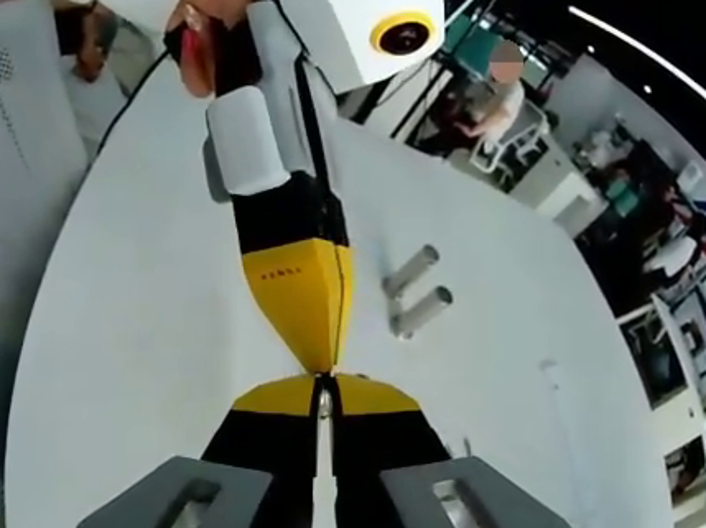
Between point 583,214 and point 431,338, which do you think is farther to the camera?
point 583,214

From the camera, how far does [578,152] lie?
145.97 inches

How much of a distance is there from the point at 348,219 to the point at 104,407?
1.009 feet

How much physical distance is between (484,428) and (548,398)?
0.534ft

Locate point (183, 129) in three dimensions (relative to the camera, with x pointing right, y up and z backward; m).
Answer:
(-0.187, 0.148, -0.335)

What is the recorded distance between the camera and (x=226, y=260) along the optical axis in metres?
0.272

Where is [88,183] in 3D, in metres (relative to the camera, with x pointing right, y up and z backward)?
(-0.225, 0.064, -0.230)

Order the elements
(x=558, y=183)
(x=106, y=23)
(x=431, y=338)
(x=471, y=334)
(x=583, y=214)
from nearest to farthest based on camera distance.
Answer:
(x=431, y=338) → (x=471, y=334) → (x=106, y=23) → (x=558, y=183) → (x=583, y=214)

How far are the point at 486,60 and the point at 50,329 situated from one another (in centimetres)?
192.2

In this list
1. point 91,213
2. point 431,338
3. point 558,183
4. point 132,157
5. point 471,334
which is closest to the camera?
point 91,213

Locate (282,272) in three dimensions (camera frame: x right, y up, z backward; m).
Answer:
(-0.021, -0.003, -0.106)

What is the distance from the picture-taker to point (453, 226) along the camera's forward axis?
52.9 centimetres

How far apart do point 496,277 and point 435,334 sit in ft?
0.689

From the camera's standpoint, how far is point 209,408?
0.198 m

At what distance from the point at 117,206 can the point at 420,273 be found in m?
0.279

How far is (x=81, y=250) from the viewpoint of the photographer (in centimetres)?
20.0

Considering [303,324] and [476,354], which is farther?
[476,354]

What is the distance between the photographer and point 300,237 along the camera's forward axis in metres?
0.105

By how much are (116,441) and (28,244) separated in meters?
0.161

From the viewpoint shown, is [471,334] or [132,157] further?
[471,334]

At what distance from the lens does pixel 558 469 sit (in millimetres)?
329

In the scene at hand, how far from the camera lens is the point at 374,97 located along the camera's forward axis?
842 mm

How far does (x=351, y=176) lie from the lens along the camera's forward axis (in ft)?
1.488
